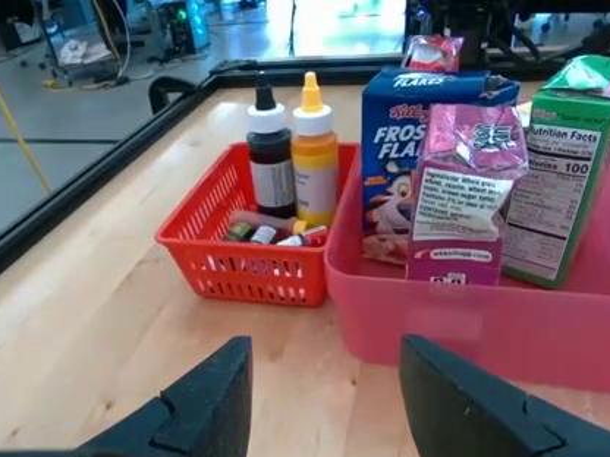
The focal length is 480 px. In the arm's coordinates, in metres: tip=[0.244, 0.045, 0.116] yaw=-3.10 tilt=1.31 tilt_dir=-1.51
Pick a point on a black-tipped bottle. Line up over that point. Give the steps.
Black-tipped bottle: at (270, 134)
Spot straight below the gripper: below the image
Error right in the image: about -0.020 m
Error up in the image: about 0.260 m
Image right, in the arm's axes = (cos(yaw), sin(yaw)) = (cos(-3.10), sin(-3.10)) = (-0.999, -0.042)
Image up, in the arm's axes = (-sin(yaw), cos(yaw)) = (0.042, -0.999)
Move = error right * image right + error up * image up = -0.020 * (-0.999, -0.042) + 0.260 * (0.042, -0.999) = (0.031, -0.259) m
New position = tip + move = (0.244, 0.045) + (0.031, -0.259) = (0.275, -0.214) m
Distance to move = sqrt(0.031^2 + (-0.259)^2) = 0.261 m
Lined up before the move (within 0.02 m)? 0.261 >= 0.02, so no
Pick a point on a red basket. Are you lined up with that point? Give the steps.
Red basket: at (232, 270)
Spot straight below the gripper: below the image
Error right in the image: about -0.049 m
Error up in the image: about 0.167 m
Image right, in the arm's axes = (cos(yaw), sin(yaw)) = (cos(-3.10), sin(-3.10)) = (-0.999, -0.042)
Image up, in the arm's axes = (-sin(yaw), cos(yaw)) = (0.042, -0.999)
Move = error right * image right + error up * image up = -0.049 * (-0.999, -0.042) + 0.167 * (0.042, -0.999) = (0.056, -0.165) m
New position = tip + move = (0.244, 0.045) + (0.056, -0.165) = (0.300, -0.120) m
Distance to move = sqrt(0.056^2 + (-0.165)^2) = 0.174 m
Lined up (within 0.02 m)? 0.174 >= 0.02, so no
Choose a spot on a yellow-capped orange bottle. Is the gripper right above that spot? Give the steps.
Yellow-capped orange bottle: at (315, 161)
Spot straight below the gripper: below the image
Error right in the image: about 0.010 m
Error up in the image: about 0.243 m
Image right, in the arm's axes = (cos(yaw), sin(yaw)) = (cos(-3.10), sin(-3.10)) = (-0.999, -0.042)
Image up, in the arm's axes = (-sin(yaw), cos(yaw)) = (0.042, -0.999)
Move = error right * image right + error up * image up = 0.010 * (-0.999, -0.042) + 0.243 * (0.042, -0.999) = (0.000, -0.243) m
New position = tip + move = (0.244, 0.045) + (0.000, -0.243) = (0.244, -0.198) m
Distance to move = sqrt(0.000^2 + (-0.243)^2) = 0.243 m
Lined up (within 0.02 m)? 0.243 >= 0.02, so no
